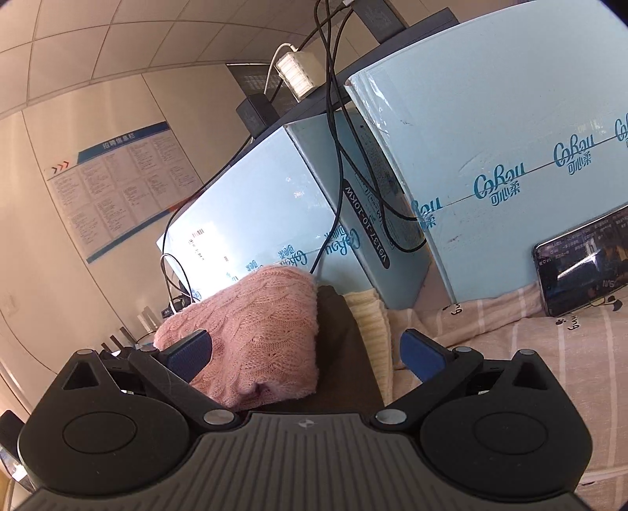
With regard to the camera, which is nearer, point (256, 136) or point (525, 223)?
point (525, 223)

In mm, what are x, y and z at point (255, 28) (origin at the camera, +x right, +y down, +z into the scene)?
(-508, -2461, 2333)

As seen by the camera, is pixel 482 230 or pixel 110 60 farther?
pixel 110 60

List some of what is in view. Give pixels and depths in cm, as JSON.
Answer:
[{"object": "pink sweater", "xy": [255, 334], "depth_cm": 22.7}, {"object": "striped bed sheet", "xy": [510, 342], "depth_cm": 20.2}, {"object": "blue boxes", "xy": [491, 157], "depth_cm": 19.7}, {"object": "cream knit", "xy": [373, 326], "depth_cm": 29.3}, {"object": "brown garment", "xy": [345, 354], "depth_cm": 24.7}]

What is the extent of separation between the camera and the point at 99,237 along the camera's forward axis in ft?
5.222

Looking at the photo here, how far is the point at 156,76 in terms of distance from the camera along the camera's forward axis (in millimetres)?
2089

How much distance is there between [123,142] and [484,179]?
7.800ft

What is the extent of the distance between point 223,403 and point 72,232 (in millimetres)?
1904

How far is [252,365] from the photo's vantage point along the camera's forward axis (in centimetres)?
20.8

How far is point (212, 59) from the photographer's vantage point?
2529mm

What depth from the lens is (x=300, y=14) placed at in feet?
7.905

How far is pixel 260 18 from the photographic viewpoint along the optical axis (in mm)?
2173

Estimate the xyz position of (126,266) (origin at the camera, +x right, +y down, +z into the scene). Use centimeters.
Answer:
(-118.1, 2.7, 169.5)

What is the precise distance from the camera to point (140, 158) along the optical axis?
1905mm

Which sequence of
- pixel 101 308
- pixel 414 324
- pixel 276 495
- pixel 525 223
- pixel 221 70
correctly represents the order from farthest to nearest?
pixel 221 70 > pixel 101 308 > pixel 414 324 > pixel 525 223 > pixel 276 495

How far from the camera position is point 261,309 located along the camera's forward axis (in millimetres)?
252

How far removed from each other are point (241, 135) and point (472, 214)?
2.888 metres

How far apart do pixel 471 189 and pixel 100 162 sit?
88.96 inches
